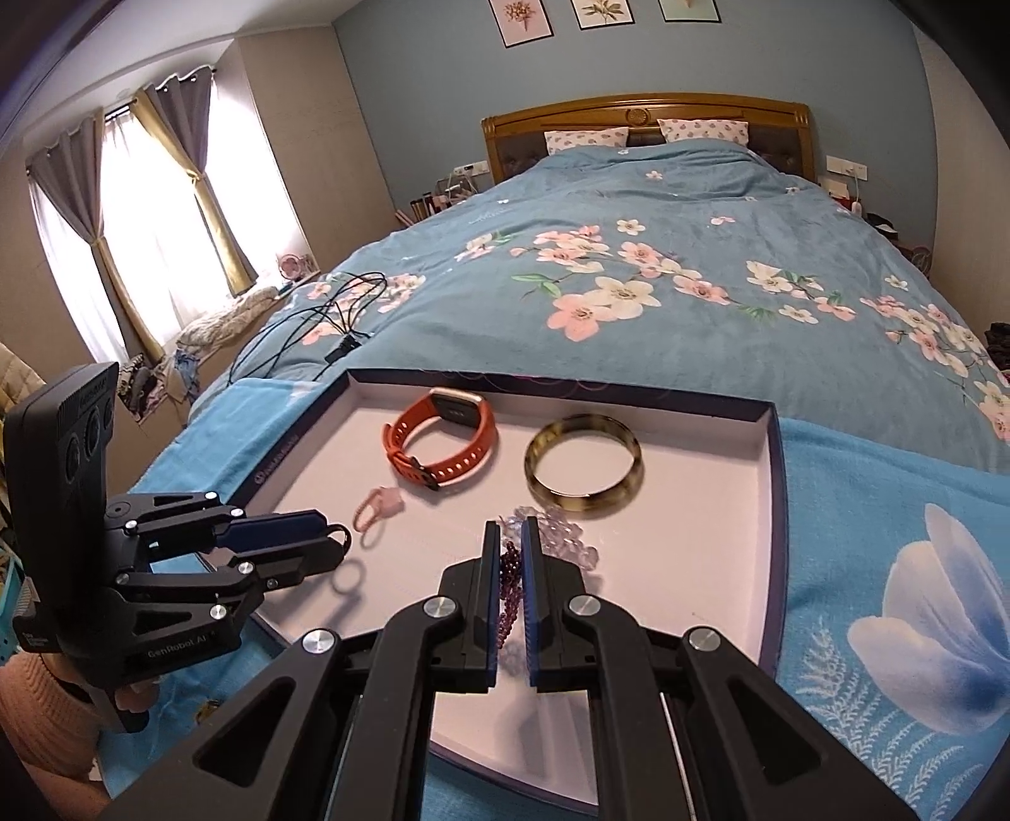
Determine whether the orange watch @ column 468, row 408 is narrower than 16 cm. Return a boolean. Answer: True
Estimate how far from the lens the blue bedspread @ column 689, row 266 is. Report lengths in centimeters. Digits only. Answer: 55.7
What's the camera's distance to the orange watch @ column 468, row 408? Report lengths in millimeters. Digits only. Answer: 228
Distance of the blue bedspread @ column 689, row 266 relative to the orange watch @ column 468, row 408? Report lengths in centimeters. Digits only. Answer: 53.8
